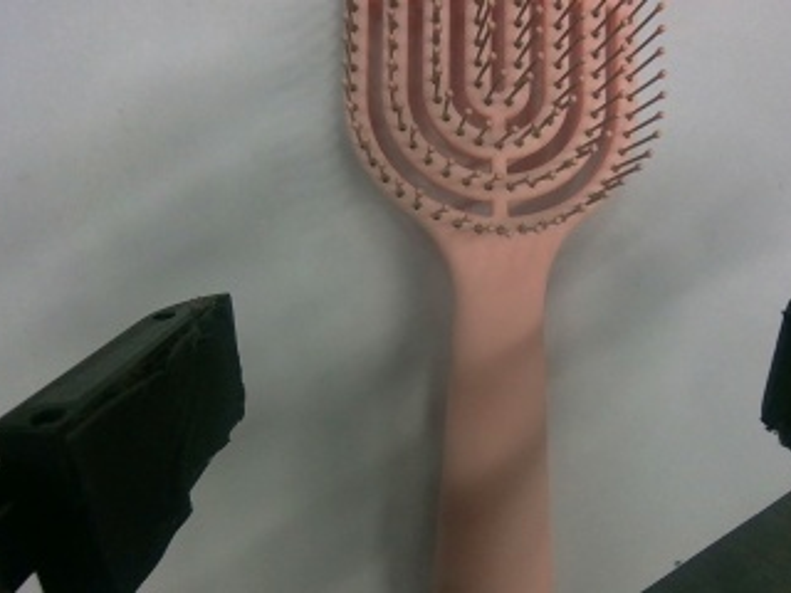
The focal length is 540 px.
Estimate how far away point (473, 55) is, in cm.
12.3
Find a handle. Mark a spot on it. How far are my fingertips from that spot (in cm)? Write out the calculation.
Where the fingertips would meet: pixel (498, 332), depth ≈ 11.4 cm
Handle: pixel (498, 371), depth ≈ 11.9 cm
Ahead = object depth - fingertip depth = 11.9 - 11.4 = 0.5 cm
Right of the fingertips ≈ 0.0 cm
Down from the fingertips ≈ 0.9 cm
Total distance = √(ahead² + right² + down²) = √(0.5² + 0.0² + 0.9²) = 1.0 cm
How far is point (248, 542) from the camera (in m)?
0.140
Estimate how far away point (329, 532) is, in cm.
14.1
